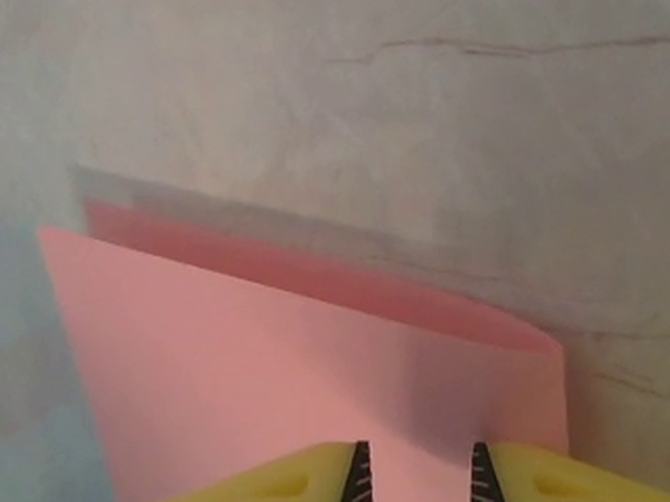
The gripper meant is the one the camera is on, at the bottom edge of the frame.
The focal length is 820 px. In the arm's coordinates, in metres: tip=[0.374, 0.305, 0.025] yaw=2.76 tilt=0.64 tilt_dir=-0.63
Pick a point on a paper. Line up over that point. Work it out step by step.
Paper: at (276, 368)
Going straight down, the gripper lands at: (472, 434)
Gap right in the image ≈ -0.034 m
Gap up in the image ≈ -0.003 m
Image right, in the arm's axes = (cos(yaw), sin(yaw)) = (cos(2.76), sin(2.76)) = (-0.928, 0.372)
Image up, in the arm's axes = (-sin(yaw), cos(yaw)) = (-0.372, -0.928)
Move = gap right × image right + gap up × image up = -0.034 × (-0.928, 0.372) + (-0.003) × (-0.372, -0.928) = (0.033, -0.010) m
Target = tip + move = (0.374, 0.305) + (0.033, -0.010) = (0.407, 0.295) m
Length of the move = √(0.033² + (-0.010)²) = 0.034 m
Lined up already (within 0.02 m)? 0.034 ≥ 0.02, so no
